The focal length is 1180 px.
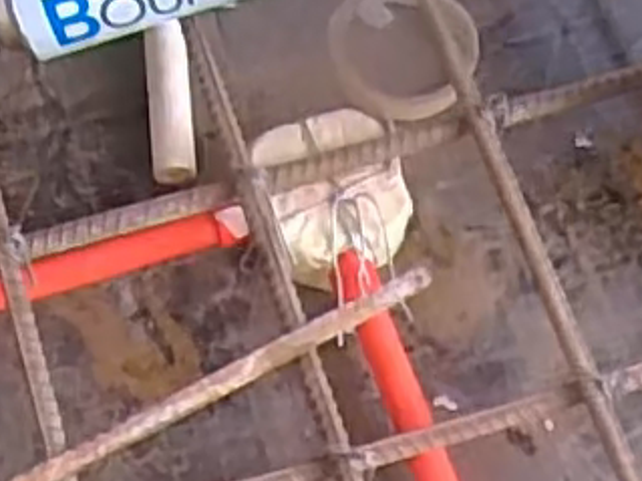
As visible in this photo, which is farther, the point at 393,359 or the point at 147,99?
the point at 147,99

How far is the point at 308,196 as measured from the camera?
660mm

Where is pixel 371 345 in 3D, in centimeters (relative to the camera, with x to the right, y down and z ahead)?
(2.7, 5.7, 65.3)

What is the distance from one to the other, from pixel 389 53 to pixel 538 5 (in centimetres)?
11.0

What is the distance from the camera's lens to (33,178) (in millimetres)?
709

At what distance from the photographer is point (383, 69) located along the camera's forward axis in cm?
73.9

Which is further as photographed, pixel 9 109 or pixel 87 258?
pixel 9 109

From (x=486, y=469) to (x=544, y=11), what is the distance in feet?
0.996

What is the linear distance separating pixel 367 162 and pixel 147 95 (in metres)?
0.146

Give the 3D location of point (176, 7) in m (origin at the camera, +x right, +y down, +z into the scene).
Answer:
(-0.078, -0.126, 0.632)

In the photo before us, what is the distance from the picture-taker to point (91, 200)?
0.710m

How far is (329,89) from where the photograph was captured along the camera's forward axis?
2.426 feet

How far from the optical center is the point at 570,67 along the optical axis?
76.5 centimetres

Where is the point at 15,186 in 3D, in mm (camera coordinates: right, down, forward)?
(-186, -33, 706)

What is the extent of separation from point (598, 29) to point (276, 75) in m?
0.211

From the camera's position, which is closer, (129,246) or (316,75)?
(129,246)

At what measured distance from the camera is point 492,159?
0.655m

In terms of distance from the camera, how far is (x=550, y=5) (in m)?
0.781

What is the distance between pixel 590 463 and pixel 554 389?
0.147 feet

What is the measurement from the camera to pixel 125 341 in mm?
678

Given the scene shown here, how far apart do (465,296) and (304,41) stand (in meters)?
0.194
